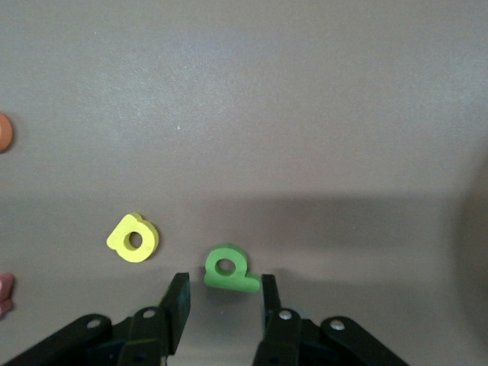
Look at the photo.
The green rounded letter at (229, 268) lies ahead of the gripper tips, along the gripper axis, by 1.3 cm.
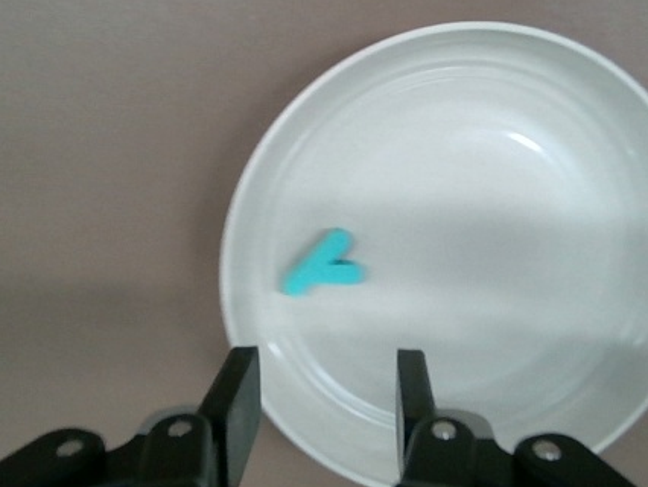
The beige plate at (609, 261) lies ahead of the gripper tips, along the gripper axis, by 9.5 cm.
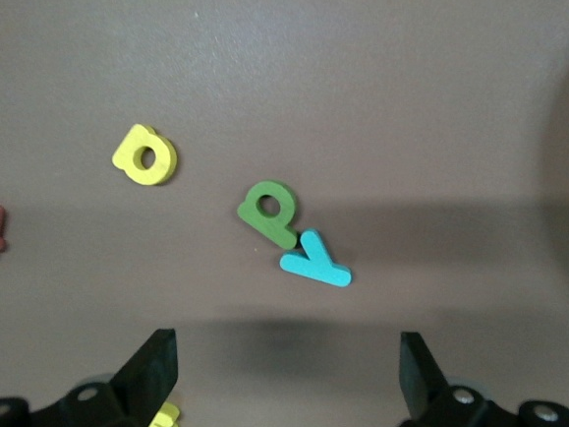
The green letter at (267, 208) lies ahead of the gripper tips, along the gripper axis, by 2.9 cm.
